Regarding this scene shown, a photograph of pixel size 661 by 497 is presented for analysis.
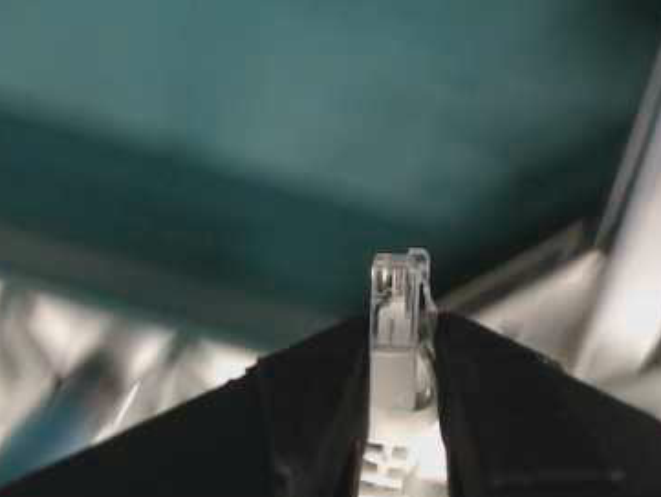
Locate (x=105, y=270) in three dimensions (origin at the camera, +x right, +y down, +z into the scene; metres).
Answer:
(-0.041, 0.004, 0.222)

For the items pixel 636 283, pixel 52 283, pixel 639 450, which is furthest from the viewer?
pixel 52 283

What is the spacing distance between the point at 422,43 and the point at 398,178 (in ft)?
0.082

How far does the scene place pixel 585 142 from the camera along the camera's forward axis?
0.213m

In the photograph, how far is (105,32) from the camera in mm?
221

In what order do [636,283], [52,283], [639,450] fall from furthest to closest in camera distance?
1. [52,283]
2. [636,283]
3. [639,450]

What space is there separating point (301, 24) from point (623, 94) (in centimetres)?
5.9

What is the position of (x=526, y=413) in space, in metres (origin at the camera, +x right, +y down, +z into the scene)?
(0.017, 0.015, 0.104)

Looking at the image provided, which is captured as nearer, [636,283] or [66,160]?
[636,283]

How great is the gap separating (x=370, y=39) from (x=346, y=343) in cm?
9.3

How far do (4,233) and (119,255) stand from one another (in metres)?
0.021

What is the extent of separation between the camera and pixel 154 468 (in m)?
0.091

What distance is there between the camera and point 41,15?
222mm

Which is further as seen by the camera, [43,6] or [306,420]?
[43,6]

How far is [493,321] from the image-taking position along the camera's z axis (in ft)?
0.632

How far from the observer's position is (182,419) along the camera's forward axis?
10.2 cm

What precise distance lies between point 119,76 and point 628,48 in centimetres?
9.2

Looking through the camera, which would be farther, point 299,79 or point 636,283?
point 299,79

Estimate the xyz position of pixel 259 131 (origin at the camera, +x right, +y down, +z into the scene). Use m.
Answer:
(-0.013, -0.021, 0.221)

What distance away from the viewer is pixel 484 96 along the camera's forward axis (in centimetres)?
21.4

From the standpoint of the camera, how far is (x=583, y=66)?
0.689 feet

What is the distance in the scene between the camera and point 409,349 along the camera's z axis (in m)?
0.159

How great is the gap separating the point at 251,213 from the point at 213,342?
3.2 centimetres
